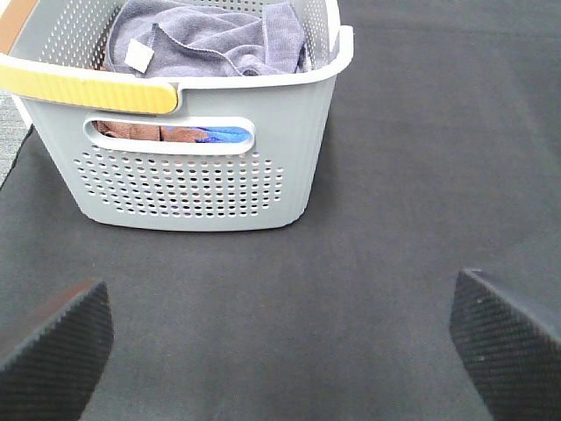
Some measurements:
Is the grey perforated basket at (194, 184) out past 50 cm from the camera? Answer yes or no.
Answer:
no
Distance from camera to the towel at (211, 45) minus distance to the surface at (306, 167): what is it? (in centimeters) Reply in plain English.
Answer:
Relative to the surface at (306, 167), the towel at (211, 45) is further back by 13.0 cm.
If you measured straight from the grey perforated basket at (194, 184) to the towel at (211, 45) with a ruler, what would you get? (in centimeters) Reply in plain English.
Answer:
Between the grey perforated basket at (194, 184) and the towel at (211, 45), the distance is 20.9 cm.
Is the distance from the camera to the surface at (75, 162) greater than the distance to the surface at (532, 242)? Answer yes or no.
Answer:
no
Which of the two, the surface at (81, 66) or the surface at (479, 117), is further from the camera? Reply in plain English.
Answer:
Of the two, the surface at (81, 66) and the surface at (479, 117), the farther is the surface at (479, 117).
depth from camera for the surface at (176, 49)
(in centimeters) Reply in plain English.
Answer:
Looking through the camera, the surface at (176, 49) is about 46.1 cm away.
